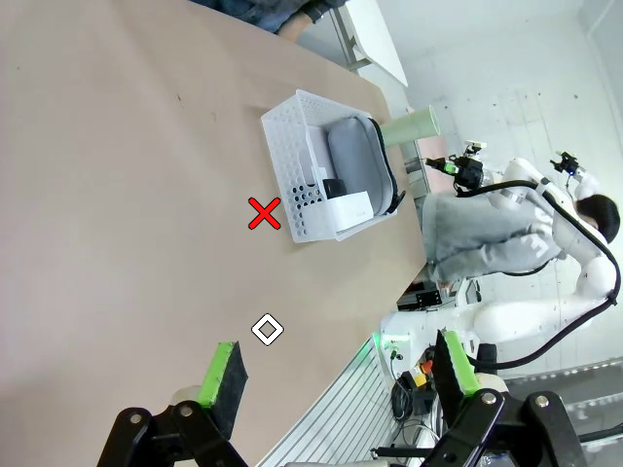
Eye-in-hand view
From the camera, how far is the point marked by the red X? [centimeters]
45.9cm.
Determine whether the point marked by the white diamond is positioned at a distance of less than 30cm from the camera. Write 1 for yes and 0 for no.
0
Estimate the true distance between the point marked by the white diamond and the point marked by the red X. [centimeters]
14.9cm.
